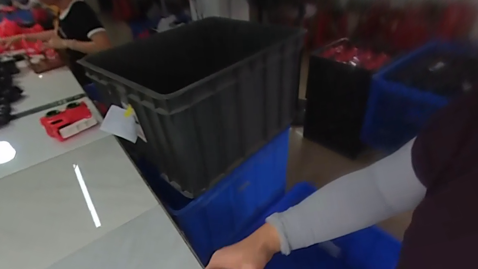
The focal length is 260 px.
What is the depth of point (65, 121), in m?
0.81
